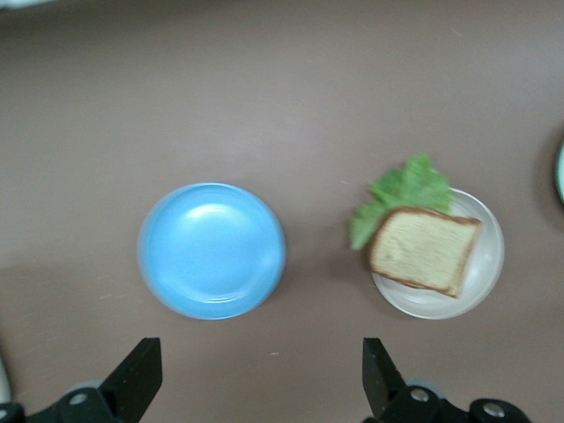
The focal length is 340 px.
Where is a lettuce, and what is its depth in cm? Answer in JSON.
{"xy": [401, 194], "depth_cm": 48.6}
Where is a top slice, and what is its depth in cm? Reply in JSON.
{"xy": [426, 248], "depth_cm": 47.8}
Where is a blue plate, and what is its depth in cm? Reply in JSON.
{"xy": [211, 250], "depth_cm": 50.2}
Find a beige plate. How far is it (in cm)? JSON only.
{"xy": [484, 280], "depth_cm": 51.8}
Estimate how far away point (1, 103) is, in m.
0.470
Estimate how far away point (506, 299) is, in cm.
54.3
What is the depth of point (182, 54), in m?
0.476
